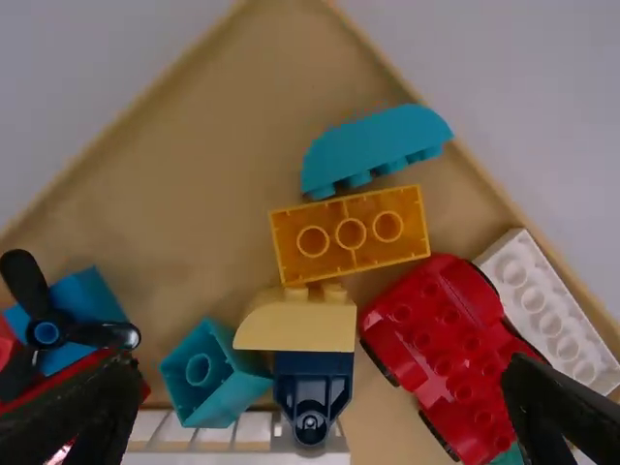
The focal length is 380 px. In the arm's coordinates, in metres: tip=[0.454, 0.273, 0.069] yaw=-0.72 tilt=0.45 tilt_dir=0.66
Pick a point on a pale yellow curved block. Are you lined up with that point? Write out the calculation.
Pale yellow curved block: pixel (295, 325)
Going straight down, the gripper lands at: (306, 318)
Gap right in the image ≈ -0.004 m
Gap up in the image ≈ -0.003 m
Image right, in the arm's axes = (cos(yaw), sin(yaw)) = (cos(-0.72), sin(-0.72)) = (0.752, -0.659)
Image up, in the arm's axes = (-sin(yaw), cos(yaw)) = (0.659, 0.752)
Move = gap right × image right + gap up × image up = -0.004 × (0.752, -0.659) + (-0.003) × (0.659, 0.752) = (-0.005, 0.000) m
Target = tip + move = (0.454, 0.273) + (-0.005, 0.000) = (0.449, 0.273) m
Distance to move = √((-0.005)² + 0.000²) = 0.005 m
Lined up (within 0.02 m)? 0.005 < 0.02, so yes
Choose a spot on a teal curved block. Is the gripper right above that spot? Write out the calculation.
Teal curved block: pixel (373, 148)
Going straight down, the gripper lands at: (306, 318)
Gap right in the image ≈ 0.026 m
Gap up in the image ≈ 0.068 m
Image right, in the arm's axes = (cos(yaw), sin(yaw)) = (cos(-0.72), sin(-0.72)) = (0.752, -0.659)
Image up, in the arm's axes = (-sin(yaw), cos(yaw)) = (0.659, 0.752)
Move = gap right × image right + gap up × image up = 0.026 × (0.752, -0.659) + 0.068 × (0.659, 0.752) = (0.064, 0.034) m
Target = tip + move = (0.454, 0.273) + (0.064, 0.034) = (0.518, 0.307) m
Distance to move = √(0.064² + 0.034²) = 0.072 m
Lined up (within 0.02 m)? 0.072 ≥ 0.02, so no
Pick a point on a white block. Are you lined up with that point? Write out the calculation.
White block: pixel (546, 310)
Going straight down, the gripper lands at: (306, 318)
Gap right in the image ≈ 0.117 m
Gap up in the image ≈ -0.003 m
Image right, in the arm's axes = (cos(yaw), sin(yaw)) = (cos(-0.72), sin(-0.72)) = (0.752, -0.659)
Image up, in the arm's axes = (-sin(yaw), cos(yaw)) = (0.659, 0.752)
Move = gap right × image right + gap up × image up = 0.117 × (0.752, -0.659) + (-0.003) × (0.659, 0.752) = (0.086, -0.079) m
Target = tip + move = (0.454, 0.273) + (0.086, -0.079) = (0.540, 0.194) m
Distance to move = √(0.086² + (-0.079)²) = 0.117 m
Lined up (within 0.02 m)? 0.117 ≥ 0.02, so no
